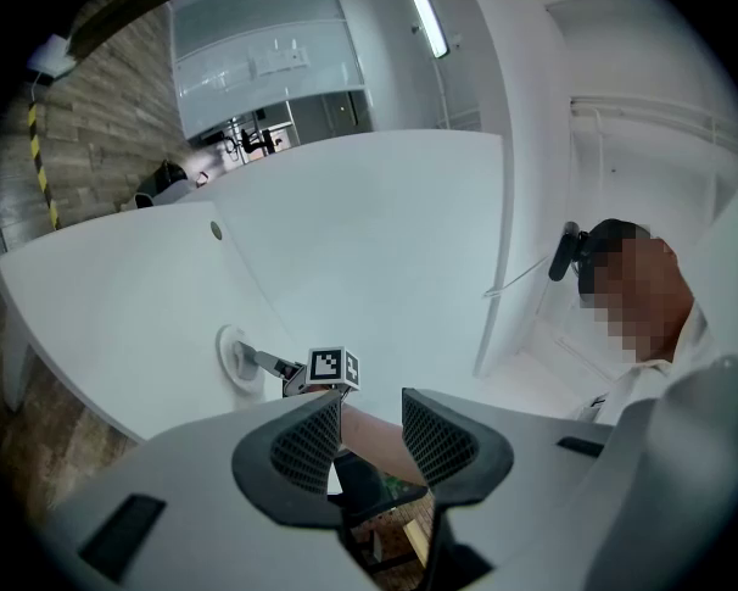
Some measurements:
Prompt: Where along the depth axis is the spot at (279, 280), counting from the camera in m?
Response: approx. 0.694 metres

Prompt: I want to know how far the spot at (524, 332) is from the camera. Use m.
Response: approx. 1.917 metres

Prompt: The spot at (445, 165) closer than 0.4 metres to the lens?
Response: no

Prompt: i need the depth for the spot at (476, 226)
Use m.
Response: approx. 0.941 metres

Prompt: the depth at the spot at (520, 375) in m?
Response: approx. 1.872 metres

